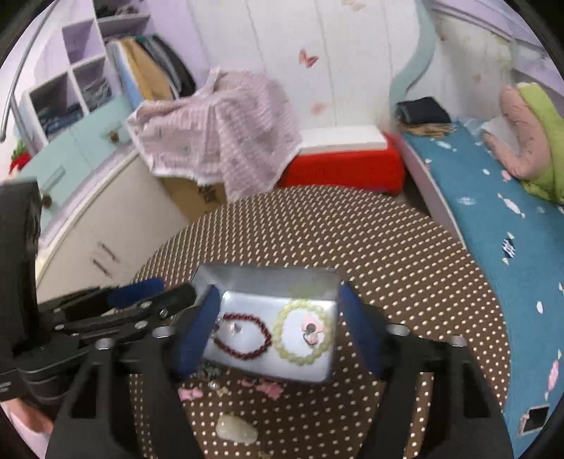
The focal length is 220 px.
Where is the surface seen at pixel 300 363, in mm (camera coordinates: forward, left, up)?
(187, -22, -127)

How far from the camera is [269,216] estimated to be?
35.2cm

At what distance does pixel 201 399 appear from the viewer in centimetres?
17.9

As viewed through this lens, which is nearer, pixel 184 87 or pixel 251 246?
pixel 251 246

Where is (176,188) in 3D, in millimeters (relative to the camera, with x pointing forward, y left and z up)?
(989, 508, 233)

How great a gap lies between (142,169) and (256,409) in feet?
3.364

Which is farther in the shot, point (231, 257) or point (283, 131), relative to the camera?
point (283, 131)

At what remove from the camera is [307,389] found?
0.562 feet

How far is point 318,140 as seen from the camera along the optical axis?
1231mm

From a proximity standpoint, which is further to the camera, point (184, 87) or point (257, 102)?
point (184, 87)

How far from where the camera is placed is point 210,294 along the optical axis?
10.7 centimetres

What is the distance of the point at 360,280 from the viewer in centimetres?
23.9

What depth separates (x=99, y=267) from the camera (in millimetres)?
612

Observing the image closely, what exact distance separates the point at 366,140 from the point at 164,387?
4.419 feet

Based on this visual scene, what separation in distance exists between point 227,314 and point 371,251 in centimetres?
19.6

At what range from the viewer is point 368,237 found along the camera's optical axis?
0.907 feet

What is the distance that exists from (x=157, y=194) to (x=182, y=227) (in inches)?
10.15

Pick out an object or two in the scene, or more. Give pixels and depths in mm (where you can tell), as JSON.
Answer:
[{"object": "silver tin box", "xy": [267, 277], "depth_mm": 212}, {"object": "pale yellow bead bracelet", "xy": [282, 340]}, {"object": "pale jade stone", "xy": [235, 428]}, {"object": "dark red bead bracelet", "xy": [243, 350]}, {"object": "pink clip", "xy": [311, 329], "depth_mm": 207}]
